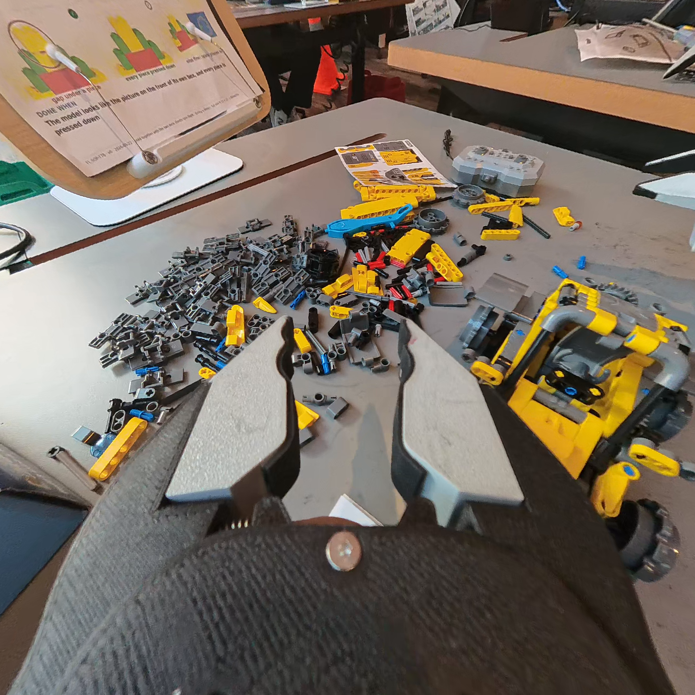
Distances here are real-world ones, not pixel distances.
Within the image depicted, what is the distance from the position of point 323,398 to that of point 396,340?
8.0cm

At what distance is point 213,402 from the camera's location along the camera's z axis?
0.084 meters

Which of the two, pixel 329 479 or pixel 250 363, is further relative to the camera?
pixel 329 479

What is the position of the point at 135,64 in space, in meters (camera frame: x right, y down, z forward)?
(-0.210, -0.281, 0.290)

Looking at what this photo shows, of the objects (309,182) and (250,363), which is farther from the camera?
(309,182)

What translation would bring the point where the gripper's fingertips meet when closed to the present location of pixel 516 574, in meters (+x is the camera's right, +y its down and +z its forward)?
(0.028, 0.052, -0.105)

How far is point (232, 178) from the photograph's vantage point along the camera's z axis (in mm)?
421

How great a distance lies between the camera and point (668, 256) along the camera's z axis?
0.299 m

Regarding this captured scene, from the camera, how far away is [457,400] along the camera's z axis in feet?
0.280

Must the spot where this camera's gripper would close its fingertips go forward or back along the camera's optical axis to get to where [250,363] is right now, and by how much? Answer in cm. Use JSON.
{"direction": "back", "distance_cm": 5.2}

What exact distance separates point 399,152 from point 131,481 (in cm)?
54.3

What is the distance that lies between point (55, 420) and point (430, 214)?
386 mm

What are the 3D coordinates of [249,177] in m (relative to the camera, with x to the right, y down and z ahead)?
(-0.142, -0.248, 0.425)

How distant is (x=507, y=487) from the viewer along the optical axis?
6.4cm

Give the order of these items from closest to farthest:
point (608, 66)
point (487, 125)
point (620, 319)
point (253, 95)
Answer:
point (620, 319), point (253, 95), point (608, 66), point (487, 125)

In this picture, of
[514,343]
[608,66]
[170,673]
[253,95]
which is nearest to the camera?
[170,673]

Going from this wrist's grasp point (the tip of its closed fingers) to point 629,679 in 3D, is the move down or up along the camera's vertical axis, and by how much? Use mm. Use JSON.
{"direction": "down", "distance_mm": 60}

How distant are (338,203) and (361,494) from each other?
0.341 meters

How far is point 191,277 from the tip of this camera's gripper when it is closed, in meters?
0.196

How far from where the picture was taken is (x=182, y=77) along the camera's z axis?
1.062ft

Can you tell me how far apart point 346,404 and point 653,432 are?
152mm

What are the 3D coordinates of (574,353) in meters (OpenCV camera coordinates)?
(0.129, 0.004, 0.166)

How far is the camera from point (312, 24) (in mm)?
1497

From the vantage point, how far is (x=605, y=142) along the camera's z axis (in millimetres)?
448

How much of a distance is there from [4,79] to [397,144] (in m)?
0.452

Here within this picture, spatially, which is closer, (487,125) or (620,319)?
(620,319)

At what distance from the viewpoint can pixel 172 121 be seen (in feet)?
1.017
